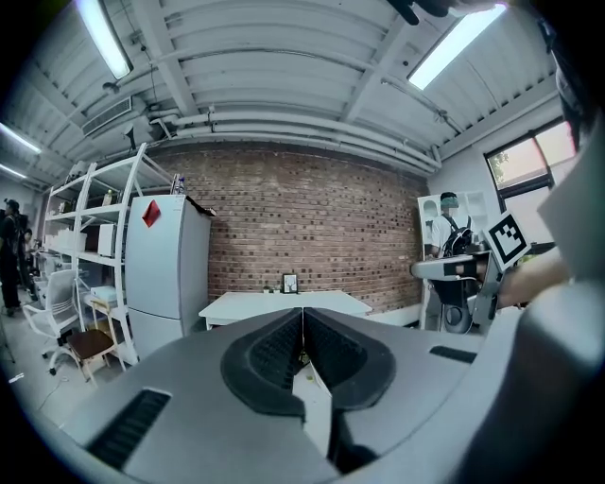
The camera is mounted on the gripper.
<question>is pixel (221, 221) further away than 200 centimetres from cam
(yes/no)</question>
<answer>No</answer>
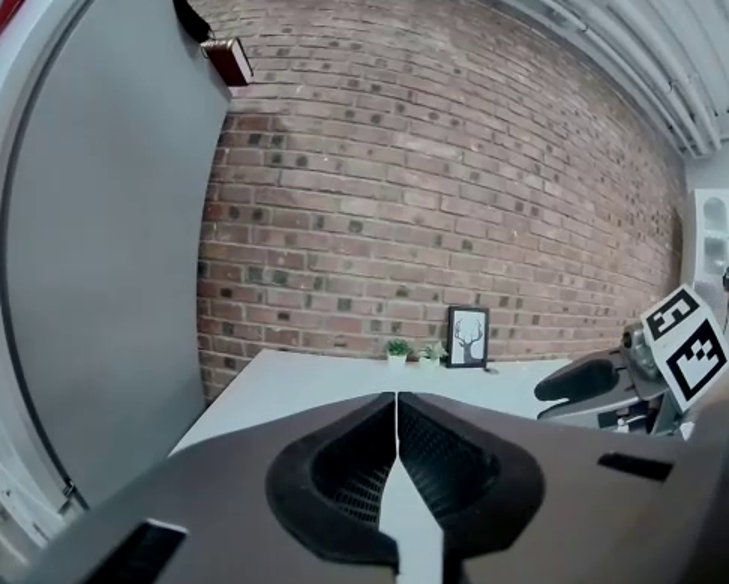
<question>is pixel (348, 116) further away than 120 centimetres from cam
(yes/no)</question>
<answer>No</answer>
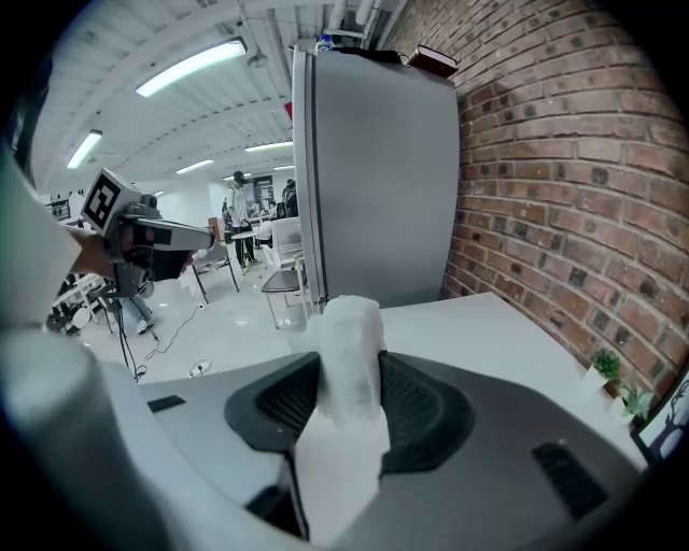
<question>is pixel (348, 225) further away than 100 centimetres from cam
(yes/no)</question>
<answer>No</answer>
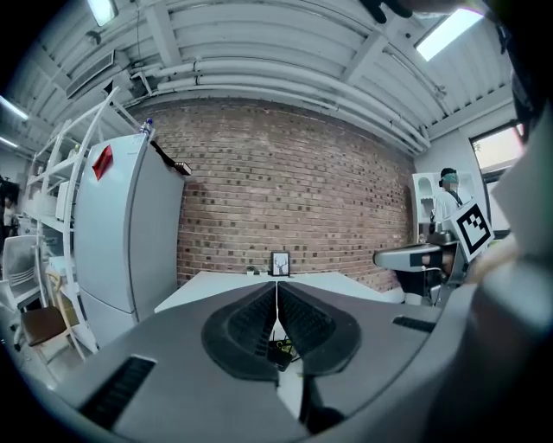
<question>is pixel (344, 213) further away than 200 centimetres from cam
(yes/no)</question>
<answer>No</answer>
